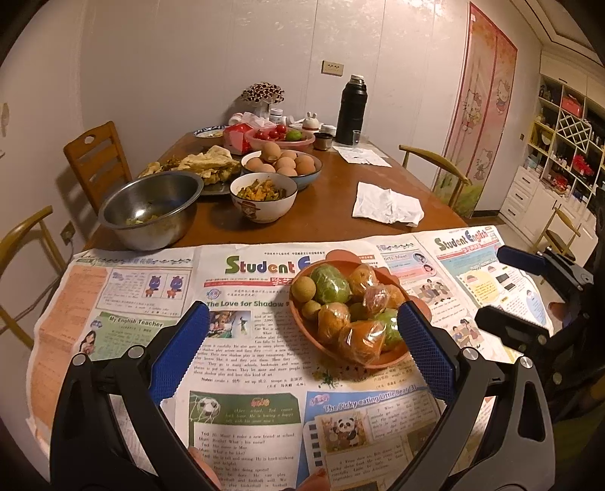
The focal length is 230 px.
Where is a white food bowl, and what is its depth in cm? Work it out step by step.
Pixel: (261, 212)
Edge pixels: (231, 198), (295, 198)
Size in pixels = 295 − 231 = 64 px
Actual size ≈ 9.9 cm
Depth = focal length × actual size / size in pixels = 230 × 9.9 / 64 = 35.6 cm
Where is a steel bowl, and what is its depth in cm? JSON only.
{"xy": [166, 196], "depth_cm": 37.9}
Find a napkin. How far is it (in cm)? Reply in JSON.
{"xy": [377, 203], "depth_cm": 48.5}
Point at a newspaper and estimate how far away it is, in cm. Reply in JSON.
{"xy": [272, 411], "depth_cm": 16.7}
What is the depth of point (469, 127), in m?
1.36
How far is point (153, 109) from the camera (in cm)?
83.7
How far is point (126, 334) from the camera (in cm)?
19.7
